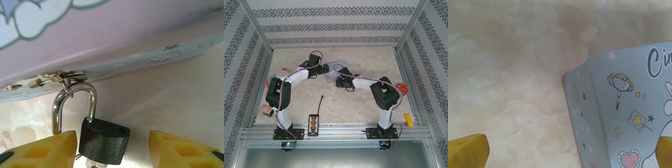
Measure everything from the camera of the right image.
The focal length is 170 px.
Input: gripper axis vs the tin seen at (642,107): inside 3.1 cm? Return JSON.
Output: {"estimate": false}
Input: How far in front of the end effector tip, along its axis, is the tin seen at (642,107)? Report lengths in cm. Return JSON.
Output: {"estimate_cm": 3.4}
